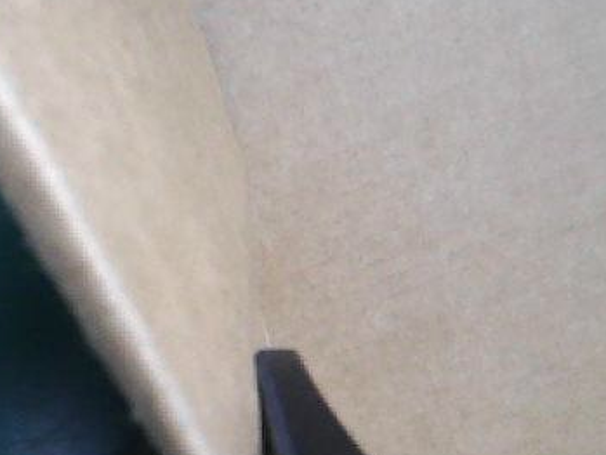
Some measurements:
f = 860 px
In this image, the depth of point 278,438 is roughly 92 mm.
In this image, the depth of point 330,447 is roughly 90 mm.
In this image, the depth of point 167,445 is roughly 73 mm.
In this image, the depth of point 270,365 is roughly 111 mm.
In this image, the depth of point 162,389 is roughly 72 mm.
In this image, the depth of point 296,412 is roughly 97 mm.
